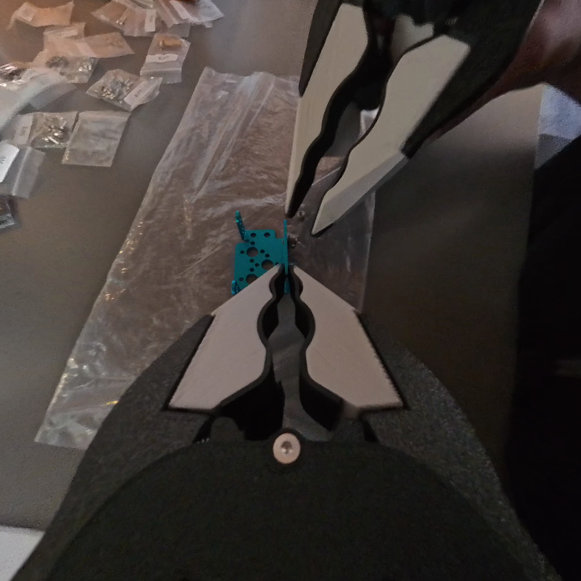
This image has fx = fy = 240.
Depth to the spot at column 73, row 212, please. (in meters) The camera is 0.184m from the spot at column 73, row 212.
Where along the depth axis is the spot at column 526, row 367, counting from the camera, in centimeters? Somewhere near 14.9cm.
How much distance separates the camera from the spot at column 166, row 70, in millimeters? Roughly 226mm.
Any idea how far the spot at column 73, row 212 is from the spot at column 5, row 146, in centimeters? My estimate is 7.5cm.
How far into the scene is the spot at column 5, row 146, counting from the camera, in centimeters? It's 18.6cm away.
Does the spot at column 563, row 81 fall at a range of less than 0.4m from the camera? Yes
